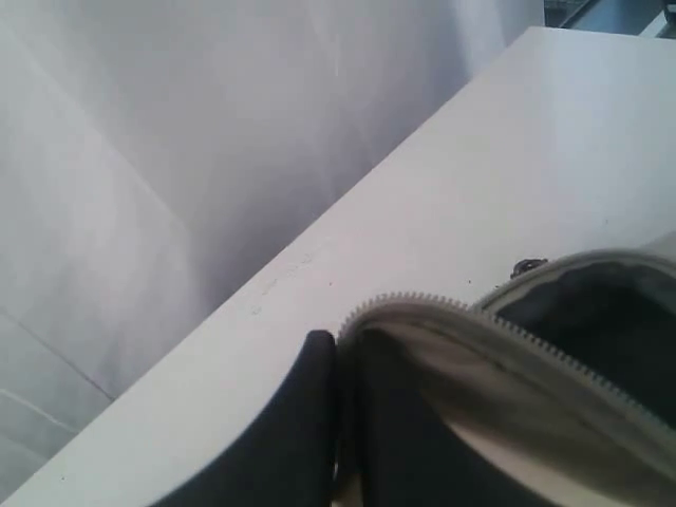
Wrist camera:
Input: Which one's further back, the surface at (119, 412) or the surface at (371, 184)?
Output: The surface at (371, 184)
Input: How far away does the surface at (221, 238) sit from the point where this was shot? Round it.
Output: About 0.54 m
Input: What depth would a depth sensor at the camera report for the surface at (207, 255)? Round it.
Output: About 0.54 m
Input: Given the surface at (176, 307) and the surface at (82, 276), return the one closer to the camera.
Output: The surface at (82, 276)
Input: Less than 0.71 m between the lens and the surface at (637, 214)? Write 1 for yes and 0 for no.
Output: 1
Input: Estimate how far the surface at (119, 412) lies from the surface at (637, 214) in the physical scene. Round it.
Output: About 0.48 m
